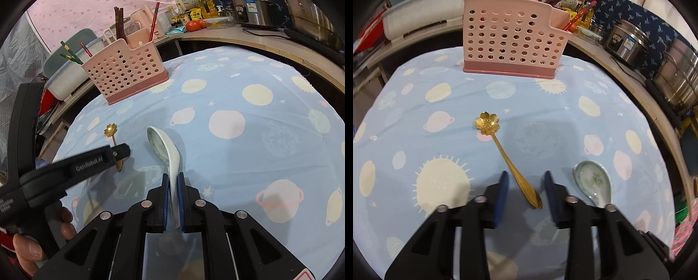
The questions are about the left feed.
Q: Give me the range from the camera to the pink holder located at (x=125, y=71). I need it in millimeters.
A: 263 millimeters
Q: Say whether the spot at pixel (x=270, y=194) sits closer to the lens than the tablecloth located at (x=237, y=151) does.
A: yes
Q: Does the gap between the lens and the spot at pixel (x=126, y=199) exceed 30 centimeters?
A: no
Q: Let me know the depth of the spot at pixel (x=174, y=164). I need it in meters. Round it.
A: 0.13 meters
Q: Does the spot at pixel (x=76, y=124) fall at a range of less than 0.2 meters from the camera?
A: no
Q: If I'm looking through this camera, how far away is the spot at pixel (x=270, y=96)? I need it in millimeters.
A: 155 millimeters
